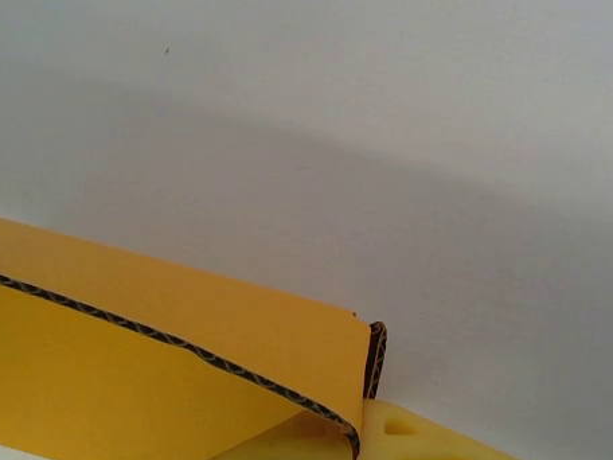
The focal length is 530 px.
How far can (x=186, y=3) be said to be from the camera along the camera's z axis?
25.8 cm

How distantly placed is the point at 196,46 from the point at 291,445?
215mm

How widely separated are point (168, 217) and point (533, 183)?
0.155 metres

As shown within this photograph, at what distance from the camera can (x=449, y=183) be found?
21.9cm

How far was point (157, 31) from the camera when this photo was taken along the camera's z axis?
25.4 cm

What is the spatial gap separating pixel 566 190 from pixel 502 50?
2.85 inches

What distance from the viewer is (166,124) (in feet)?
0.784

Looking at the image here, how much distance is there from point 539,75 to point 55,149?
21.9 cm

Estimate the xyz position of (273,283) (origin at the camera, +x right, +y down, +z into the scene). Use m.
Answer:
(-0.013, 0.021, 0.213)

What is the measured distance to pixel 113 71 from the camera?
24.9cm

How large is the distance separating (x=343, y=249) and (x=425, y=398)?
0.066 metres

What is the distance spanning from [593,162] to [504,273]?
0.065 metres

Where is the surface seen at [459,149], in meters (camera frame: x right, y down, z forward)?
(0.066, -0.035, 0.223)

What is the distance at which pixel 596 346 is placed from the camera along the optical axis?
0.194m

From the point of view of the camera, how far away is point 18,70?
254mm

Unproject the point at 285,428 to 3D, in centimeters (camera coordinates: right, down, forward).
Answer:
(-0.3, 3.1, 8.2)

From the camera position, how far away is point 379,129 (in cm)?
22.9

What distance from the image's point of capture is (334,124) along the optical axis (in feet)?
0.761
